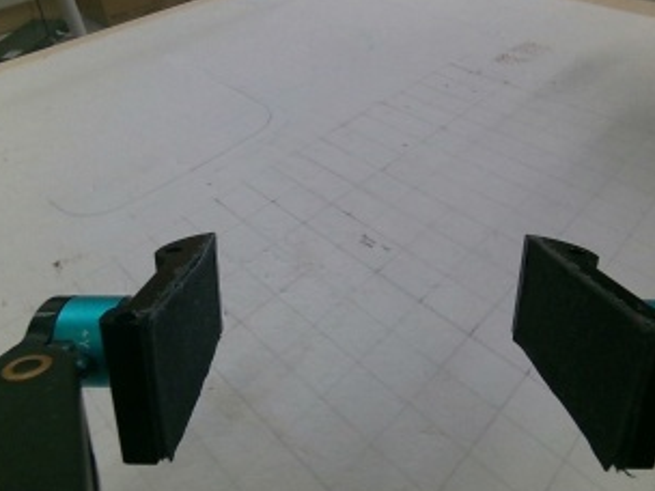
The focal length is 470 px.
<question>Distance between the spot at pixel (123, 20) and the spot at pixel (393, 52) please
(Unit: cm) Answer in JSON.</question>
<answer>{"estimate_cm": 222.5}</answer>
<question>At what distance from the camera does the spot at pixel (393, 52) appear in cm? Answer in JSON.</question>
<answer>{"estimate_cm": 37.2}</answer>
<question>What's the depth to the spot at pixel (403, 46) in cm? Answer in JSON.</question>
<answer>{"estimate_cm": 38.1}</answer>
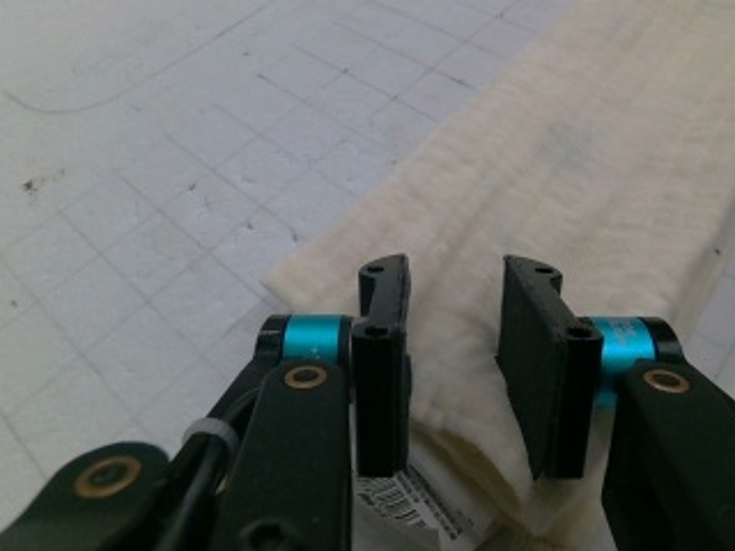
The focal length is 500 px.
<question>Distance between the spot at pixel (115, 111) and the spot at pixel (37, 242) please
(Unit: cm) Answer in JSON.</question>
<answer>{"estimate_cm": 5.6}</answer>
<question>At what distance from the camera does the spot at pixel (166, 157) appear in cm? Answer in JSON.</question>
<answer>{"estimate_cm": 16.4}</answer>
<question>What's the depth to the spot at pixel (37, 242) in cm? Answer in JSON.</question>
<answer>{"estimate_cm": 15.0}</answer>
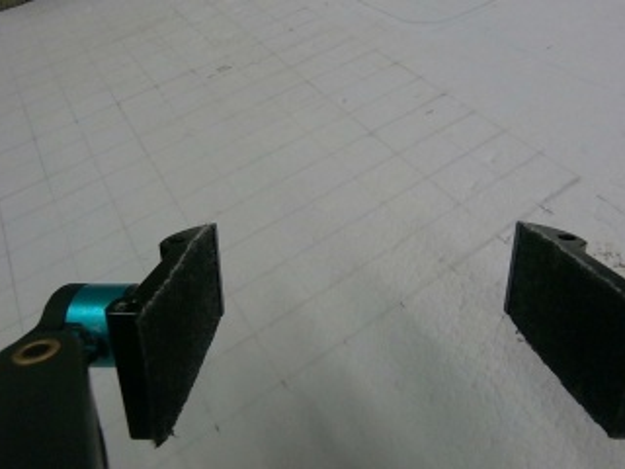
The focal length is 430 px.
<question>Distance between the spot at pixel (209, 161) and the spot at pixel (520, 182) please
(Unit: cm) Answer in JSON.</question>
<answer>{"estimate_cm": 13.9}</answer>
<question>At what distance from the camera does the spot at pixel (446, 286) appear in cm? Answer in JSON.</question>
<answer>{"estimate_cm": 14.8}</answer>
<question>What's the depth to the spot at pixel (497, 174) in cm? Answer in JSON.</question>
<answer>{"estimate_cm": 17.7}</answer>
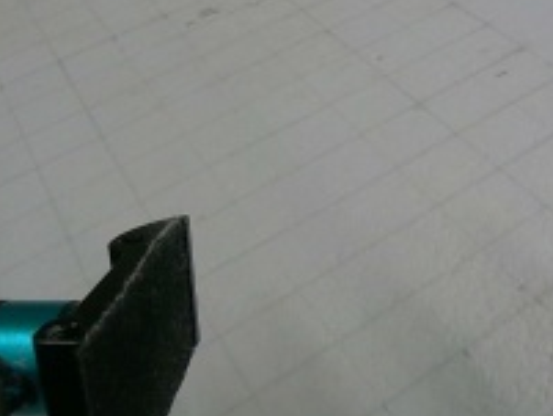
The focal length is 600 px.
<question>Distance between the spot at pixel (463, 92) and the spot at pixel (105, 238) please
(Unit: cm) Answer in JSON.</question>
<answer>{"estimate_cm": 12.5}</answer>
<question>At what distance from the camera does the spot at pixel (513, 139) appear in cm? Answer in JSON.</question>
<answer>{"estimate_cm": 18.1}</answer>
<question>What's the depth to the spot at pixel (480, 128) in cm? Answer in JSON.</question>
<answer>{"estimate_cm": 18.6}</answer>
